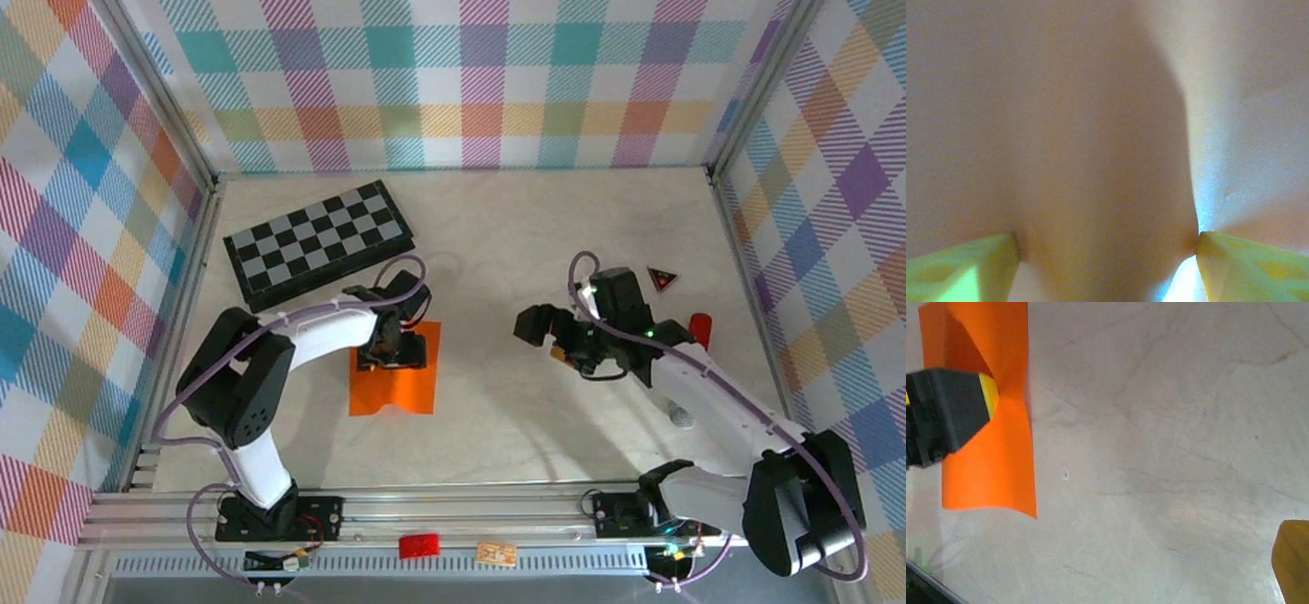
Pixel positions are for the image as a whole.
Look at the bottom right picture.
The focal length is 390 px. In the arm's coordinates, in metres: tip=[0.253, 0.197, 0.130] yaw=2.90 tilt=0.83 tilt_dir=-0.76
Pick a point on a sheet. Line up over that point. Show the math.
Sheet: at (994, 456)
Going straight down, the gripper lands at: (1258, 455)
Error right in the image ≈ -0.204 m
Error up in the image ≈ -0.032 m
Image right, in the arm's axes = (cos(yaw), sin(yaw)) = (cos(2.90), sin(2.90)) = (-0.971, 0.239)
Image up, in the arm's axes = (-sin(yaw), cos(yaw)) = (-0.239, -0.971)
Move = error right × image right + error up × image up = -0.204 × (-0.971, 0.239) + (-0.032) × (-0.239, -0.971) = (0.206, -0.018) m
Goal = tip + move = (0.253, 0.197) + (0.206, -0.018) = (0.459, 0.179) m
Distance to move = √(0.206² + (-0.018)²) = 0.207 m
Lined up before the move (within 0.02 m)? 0.207 ≥ 0.02, so no
